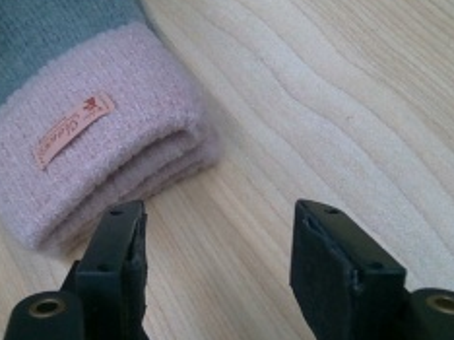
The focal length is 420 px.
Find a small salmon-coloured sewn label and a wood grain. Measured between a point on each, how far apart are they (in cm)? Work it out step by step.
Small salmon-coloured sewn label: at (97, 105), depth: about 15.0 cm
Wood grain: at (400, 82), depth: about 16.3 cm
Difference across the image: about 11.6 cm
Depth difference = 16.3 - 15.0 = 1.3 cm
Straight-line distance = sqrt(difference across the image^2 + depth difference^2) = sqrt(11.6^2 + 1.3^2) = 11.7 cm
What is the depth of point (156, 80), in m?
0.15
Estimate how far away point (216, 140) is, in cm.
16.8
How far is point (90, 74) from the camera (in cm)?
15.7
